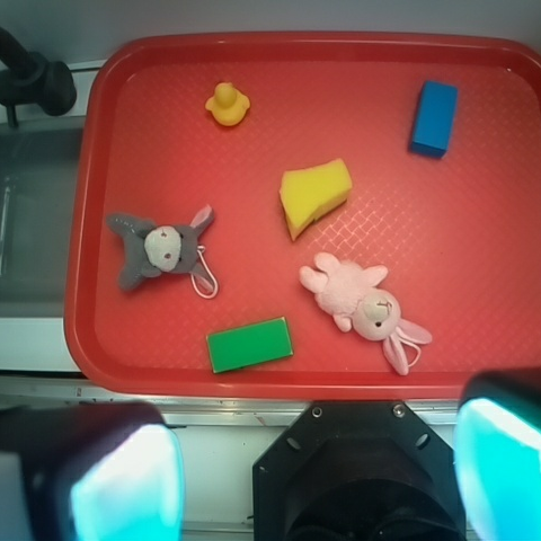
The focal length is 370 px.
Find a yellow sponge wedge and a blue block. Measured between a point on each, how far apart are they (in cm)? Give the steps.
Yellow sponge wedge: pixel (315, 196), depth ≈ 27.4 cm
Blue block: pixel (433, 117), depth ≈ 30.2 cm
Difference across the image ≈ 12.1 cm
Depth difference = 30.2 − 27.4 = 2.8 cm
Total distance = √(difference across the image² + depth difference²) = √(12.1² + 2.8²) = 12.4 cm
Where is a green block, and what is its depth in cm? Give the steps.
Location: (249, 344)
Edges: (210, 355), (290, 336)
Size in the image = √((290 − 210)² + (355 − 336)²) = 82 px
Actual size ≈ 6.1 cm
Distance = focal length × actual size ÷ size in the image = 370 × 6.1 ÷ 82 = 27.5 cm
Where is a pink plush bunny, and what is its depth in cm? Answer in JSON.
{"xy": [363, 307], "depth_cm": 26.4}
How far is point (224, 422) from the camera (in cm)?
28.2
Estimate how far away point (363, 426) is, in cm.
26.4
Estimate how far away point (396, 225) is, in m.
0.301
